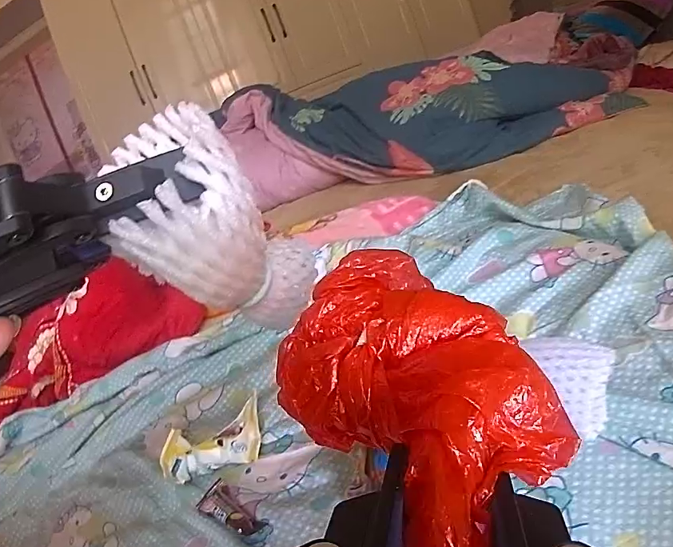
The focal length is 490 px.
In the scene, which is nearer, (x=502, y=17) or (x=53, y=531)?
(x=53, y=531)

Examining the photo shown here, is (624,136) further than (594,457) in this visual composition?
Yes

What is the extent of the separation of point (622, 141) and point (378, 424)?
2.780 ft

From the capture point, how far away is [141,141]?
0.15m

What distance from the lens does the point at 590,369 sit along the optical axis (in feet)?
0.84

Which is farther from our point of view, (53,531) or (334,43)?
(334,43)

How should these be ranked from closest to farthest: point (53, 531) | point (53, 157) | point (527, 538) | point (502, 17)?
1. point (527, 538)
2. point (53, 531)
3. point (502, 17)
4. point (53, 157)

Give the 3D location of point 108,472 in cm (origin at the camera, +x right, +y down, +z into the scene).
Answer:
(-26.0, 20.0, 46.4)

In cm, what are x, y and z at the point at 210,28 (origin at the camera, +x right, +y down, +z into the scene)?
(-78.3, -140.4, 251.9)

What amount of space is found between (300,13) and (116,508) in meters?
2.80

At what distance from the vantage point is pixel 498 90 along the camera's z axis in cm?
92.3

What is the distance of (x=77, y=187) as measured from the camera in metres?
0.13

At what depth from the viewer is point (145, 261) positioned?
151 mm

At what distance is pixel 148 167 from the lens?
144mm

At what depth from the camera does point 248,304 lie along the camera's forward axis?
0.627 ft

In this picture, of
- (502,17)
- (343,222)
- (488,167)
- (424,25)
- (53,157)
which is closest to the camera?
(343,222)

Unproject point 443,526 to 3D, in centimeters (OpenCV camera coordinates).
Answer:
(2.0, 5.2, 9.0)

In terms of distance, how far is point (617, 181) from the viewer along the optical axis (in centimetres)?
61.3

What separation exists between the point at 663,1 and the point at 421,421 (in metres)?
1.69

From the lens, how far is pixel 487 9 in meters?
2.62

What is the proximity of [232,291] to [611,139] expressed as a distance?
85.9 centimetres

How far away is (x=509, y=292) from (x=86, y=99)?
2810 mm

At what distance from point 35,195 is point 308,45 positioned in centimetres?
289.0
